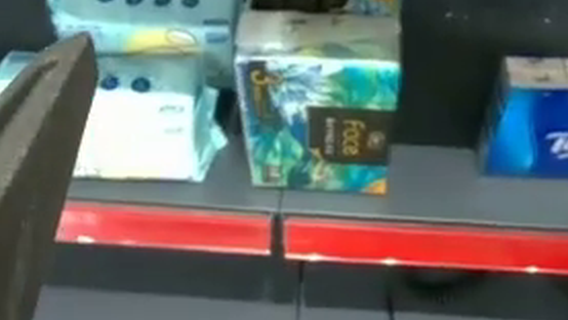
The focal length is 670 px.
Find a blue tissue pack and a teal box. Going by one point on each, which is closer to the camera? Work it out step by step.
Blue tissue pack: pixel (556, 136), depth ~ 62.3 cm
Teal box: pixel (314, 60), depth ~ 52.7 cm
Comparison: 52.7 < 62.3
Answer: teal box
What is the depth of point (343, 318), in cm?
95.6
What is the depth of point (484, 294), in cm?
98.4
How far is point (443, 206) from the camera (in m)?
0.66
